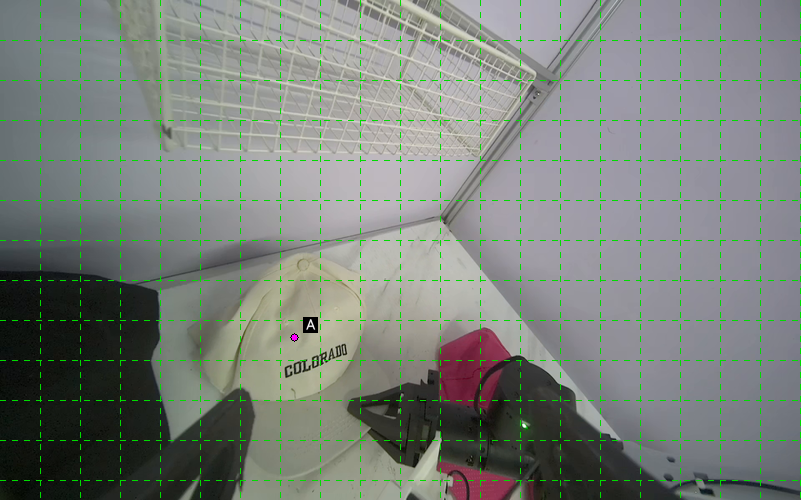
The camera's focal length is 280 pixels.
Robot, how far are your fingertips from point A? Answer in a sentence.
Distance from the claw tips to point A is estimated at 280 millimeters.
